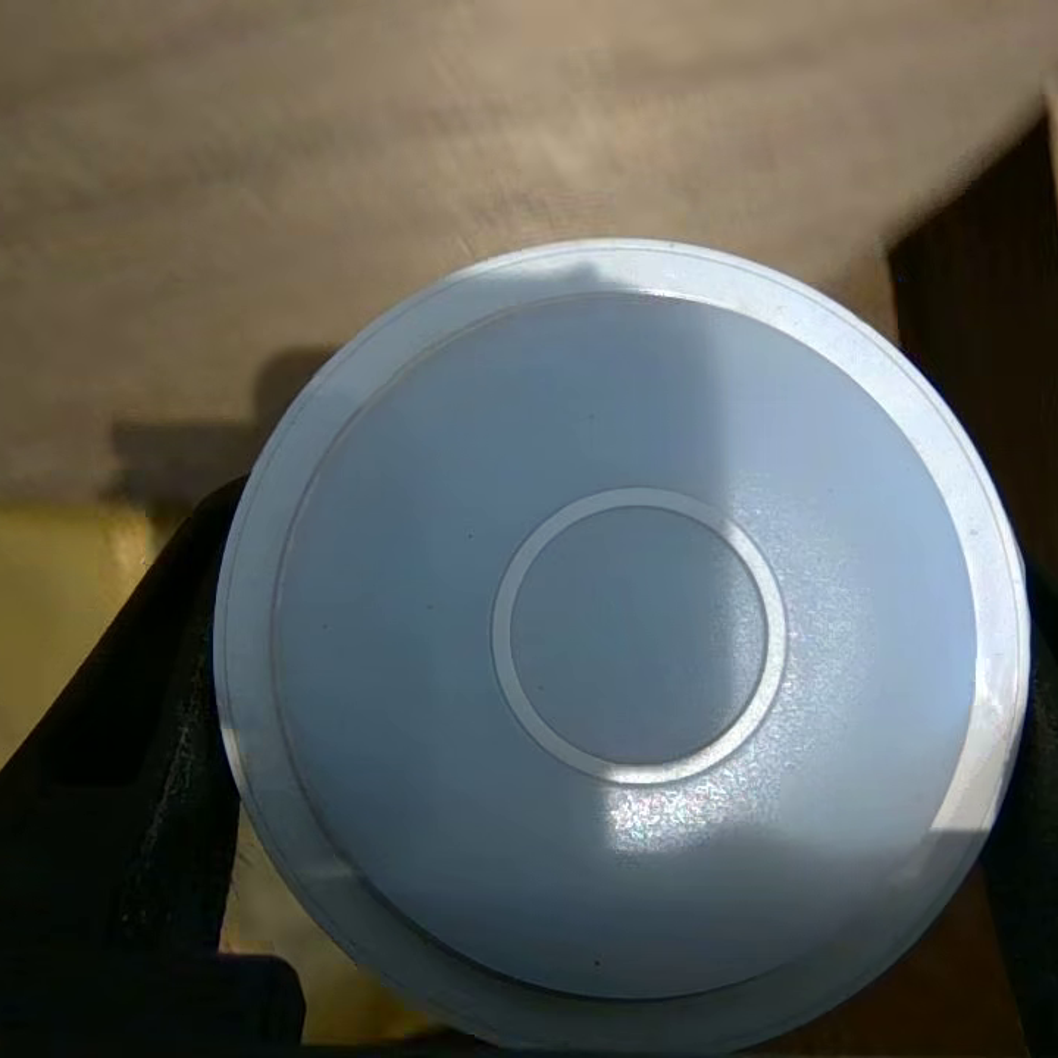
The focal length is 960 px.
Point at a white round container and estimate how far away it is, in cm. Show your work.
Position in the image: (622, 622)
Endpoints: (213, 644), (1027, 644)
Size in pixels = 1027 - 213 = 814 px
Physical size: about 6.6 cm
Distance = focal length * physical size / size in pixels = 960 * 6.6 / 814 = 7.8 cm
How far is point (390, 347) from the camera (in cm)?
7.8
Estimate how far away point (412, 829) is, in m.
0.075
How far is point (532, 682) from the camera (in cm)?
7.4
